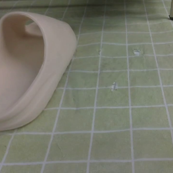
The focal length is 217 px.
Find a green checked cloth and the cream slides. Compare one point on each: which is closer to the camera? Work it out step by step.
Green checked cloth: at (113, 144), depth ≈ 26.0 cm
Cream slides: at (55, 40), depth ≈ 33.9 cm
Comparison: 26.0 < 33.9
Closer: green checked cloth
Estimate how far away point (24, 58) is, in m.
0.365
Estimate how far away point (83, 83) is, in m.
0.343
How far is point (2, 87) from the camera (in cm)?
31.5
